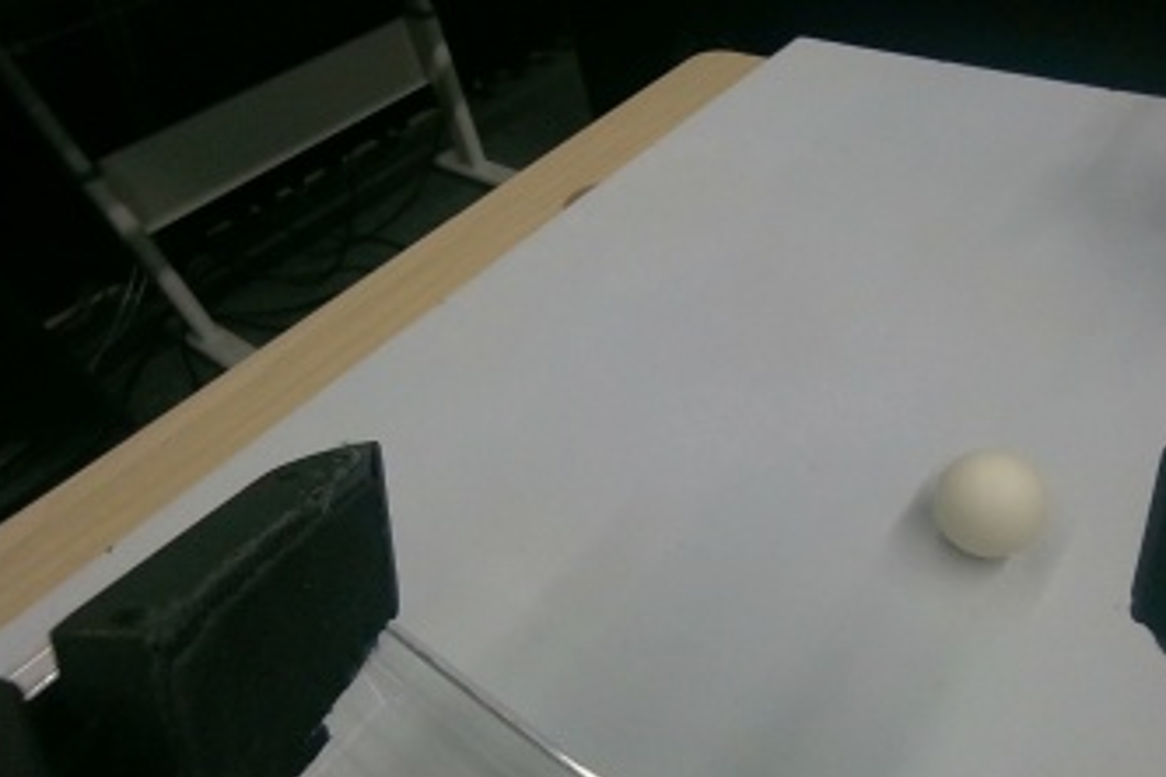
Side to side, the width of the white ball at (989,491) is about 38 mm.
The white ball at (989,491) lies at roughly 270 mm from the camera.
